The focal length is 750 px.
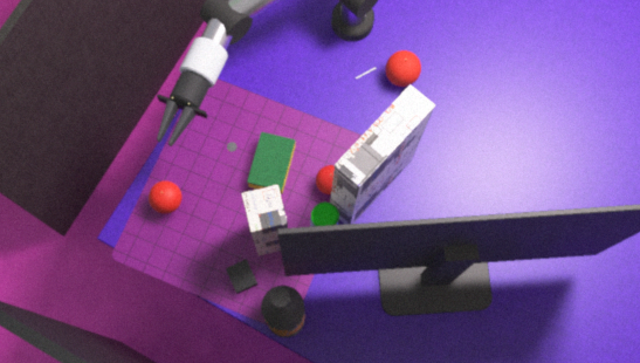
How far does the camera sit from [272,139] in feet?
5.098

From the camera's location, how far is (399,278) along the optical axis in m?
1.501

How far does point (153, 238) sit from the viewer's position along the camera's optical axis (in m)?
1.526

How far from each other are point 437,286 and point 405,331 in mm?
110

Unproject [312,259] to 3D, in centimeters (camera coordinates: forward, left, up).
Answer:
(127.8, 1.2, -13.3)

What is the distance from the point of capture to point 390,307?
1.484 m

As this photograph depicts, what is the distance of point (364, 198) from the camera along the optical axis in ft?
4.593

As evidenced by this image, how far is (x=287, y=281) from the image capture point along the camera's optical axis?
1.505m

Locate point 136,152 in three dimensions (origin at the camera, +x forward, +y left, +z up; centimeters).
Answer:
(227.5, 55.9, 8.7)

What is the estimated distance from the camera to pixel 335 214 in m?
1.408

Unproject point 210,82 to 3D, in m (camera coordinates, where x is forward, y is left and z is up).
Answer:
(1.422, 0.207, 0.186)

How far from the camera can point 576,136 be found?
1604 millimetres

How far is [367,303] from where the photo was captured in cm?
149.5

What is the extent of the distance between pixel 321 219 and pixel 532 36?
653mm

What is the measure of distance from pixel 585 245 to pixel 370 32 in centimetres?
64.8
